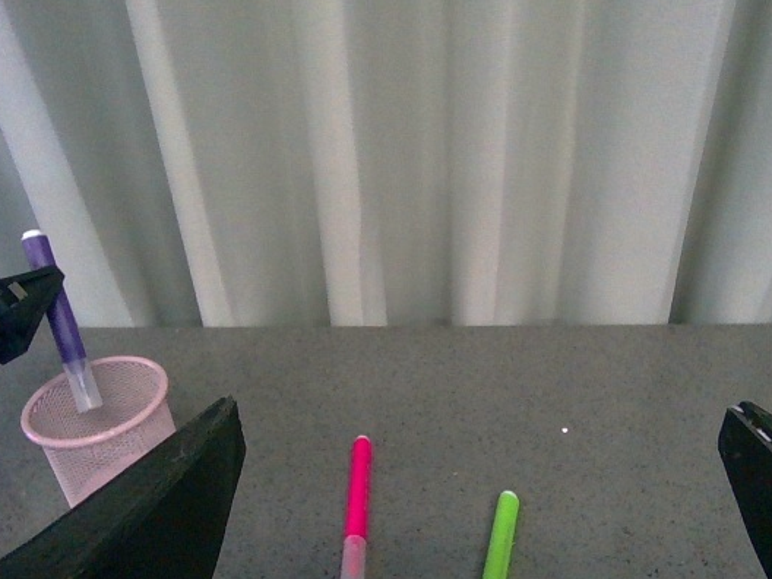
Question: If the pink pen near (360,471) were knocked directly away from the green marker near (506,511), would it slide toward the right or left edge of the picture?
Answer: left

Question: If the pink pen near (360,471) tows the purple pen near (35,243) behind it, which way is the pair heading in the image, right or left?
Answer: right

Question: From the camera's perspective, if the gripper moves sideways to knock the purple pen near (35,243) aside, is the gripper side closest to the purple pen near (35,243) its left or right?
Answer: left

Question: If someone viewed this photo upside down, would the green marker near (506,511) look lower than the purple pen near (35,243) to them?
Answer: no

